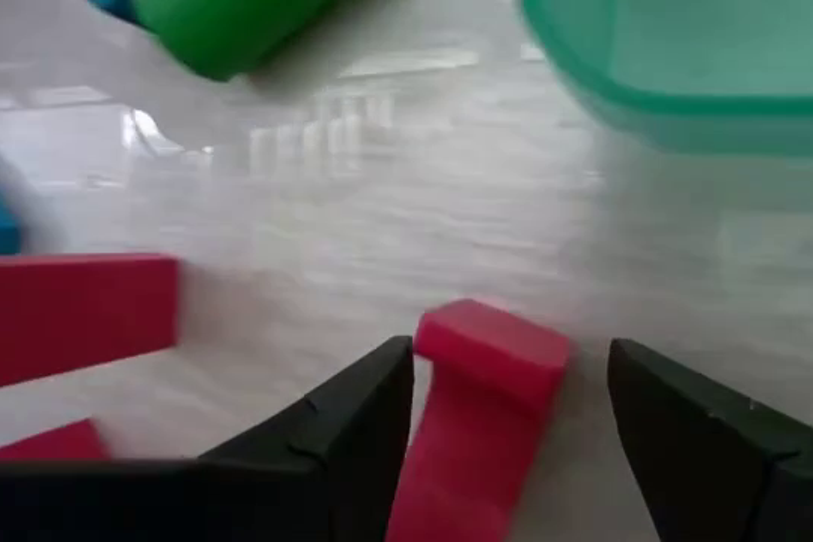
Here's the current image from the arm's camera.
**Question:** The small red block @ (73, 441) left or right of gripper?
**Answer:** left

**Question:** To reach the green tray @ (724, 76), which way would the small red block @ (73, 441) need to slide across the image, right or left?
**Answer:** right

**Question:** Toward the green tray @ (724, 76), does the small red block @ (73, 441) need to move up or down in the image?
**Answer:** up

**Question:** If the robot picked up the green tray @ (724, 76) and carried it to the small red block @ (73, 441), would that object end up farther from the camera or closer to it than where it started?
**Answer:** farther

